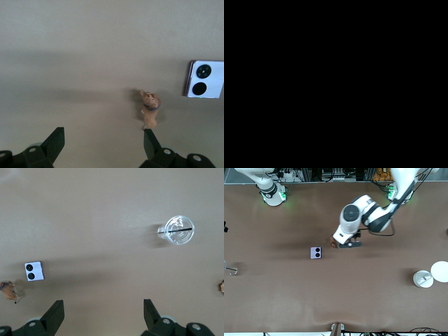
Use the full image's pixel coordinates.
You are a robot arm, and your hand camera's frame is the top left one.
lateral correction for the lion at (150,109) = Right
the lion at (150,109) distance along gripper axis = 11.3 centimetres
